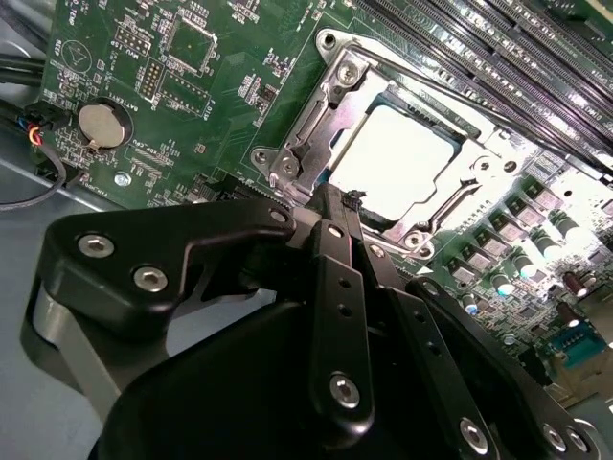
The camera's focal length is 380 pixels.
Out of the spot at pixel (604, 275) and the thin rod at (451, 96), which is closer in?
the thin rod at (451, 96)

What's nearer the camera in this picture, the spot at pixel (34, 200) or the spot at pixel (536, 304)?
the spot at pixel (34, 200)

What's the range from the camera to the spot at pixel (363, 176) (cm)?
about 16.3 cm

What is the depth value of the spot at pixel (497, 189) (cm)?
about 17.1 cm

How much distance separates the camera from the spot at pixel (374, 151) (cm)?
about 15.7 cm

how far the spot at pixel (374, 151) from the thin rod at (451, 96)
Report lengths in cm.
about 3.7 cm

I'd like the distance from the camera to the spot at pixel (577, 172). Report lengths in cm.
about 16.4 cm

